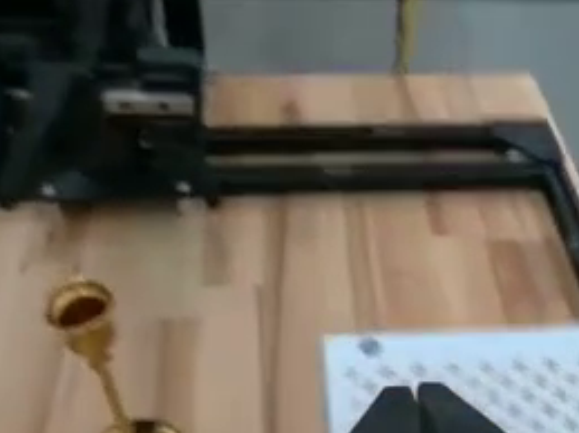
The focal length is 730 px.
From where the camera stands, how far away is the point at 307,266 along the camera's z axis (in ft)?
1.87

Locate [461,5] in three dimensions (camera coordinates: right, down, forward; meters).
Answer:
(0.627, -0.758, 2.681)

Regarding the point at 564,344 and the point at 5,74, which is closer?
the point at 564,344

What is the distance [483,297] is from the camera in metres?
0.54

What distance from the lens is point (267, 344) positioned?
20.22 inches

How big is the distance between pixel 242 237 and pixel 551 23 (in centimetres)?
234.5

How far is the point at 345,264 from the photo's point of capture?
57.1 centimetres

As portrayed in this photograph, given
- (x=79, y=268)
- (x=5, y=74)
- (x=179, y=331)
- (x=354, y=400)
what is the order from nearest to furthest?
(x=354, y=400) → (x=5, y=74) → (x=179, y=331) → (x=79, y=268)

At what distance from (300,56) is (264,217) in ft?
6.19

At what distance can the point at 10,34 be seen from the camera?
39.7 centimetres

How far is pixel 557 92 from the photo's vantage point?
7.500ft

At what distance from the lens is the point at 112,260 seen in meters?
0.58

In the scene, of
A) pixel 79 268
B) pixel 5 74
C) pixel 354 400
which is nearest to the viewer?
pixel 354 400

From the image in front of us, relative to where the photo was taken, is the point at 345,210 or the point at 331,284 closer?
the point at 331,284

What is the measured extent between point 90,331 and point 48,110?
0.12m

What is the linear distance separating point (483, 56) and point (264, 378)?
7.017 feet

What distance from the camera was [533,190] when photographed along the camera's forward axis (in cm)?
63.3

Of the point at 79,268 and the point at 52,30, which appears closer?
the point at 52,30

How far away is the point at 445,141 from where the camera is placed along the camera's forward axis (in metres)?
0.66

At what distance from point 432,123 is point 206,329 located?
0.965ft

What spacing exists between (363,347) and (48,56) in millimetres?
220

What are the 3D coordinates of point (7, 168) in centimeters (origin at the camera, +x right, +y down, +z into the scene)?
(-13.4, -2.2, 36.2)

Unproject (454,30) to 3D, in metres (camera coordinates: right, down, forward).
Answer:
(0.576, -0.640, 2.558)
